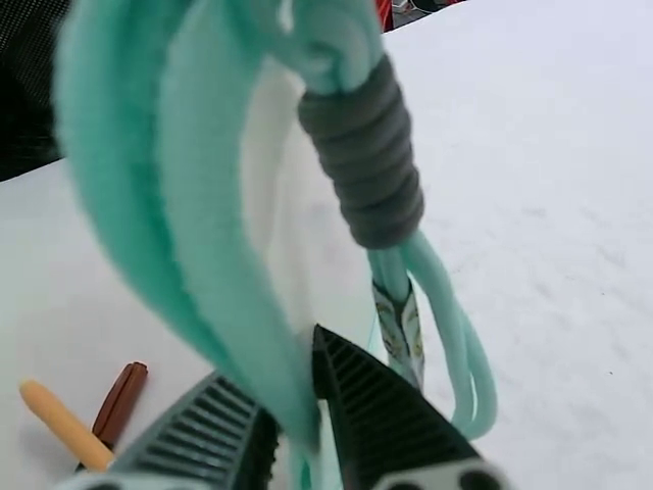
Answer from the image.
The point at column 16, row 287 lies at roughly 25.5 cm from the camera.
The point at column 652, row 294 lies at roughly 22.5 cm from the camera.
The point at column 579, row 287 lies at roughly 23.0 cm from the camera.
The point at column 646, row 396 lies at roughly 20.2 cm from the camera.
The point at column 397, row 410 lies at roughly 9.2 cm from the camera.
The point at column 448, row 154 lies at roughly 27.4 cm from the camera.
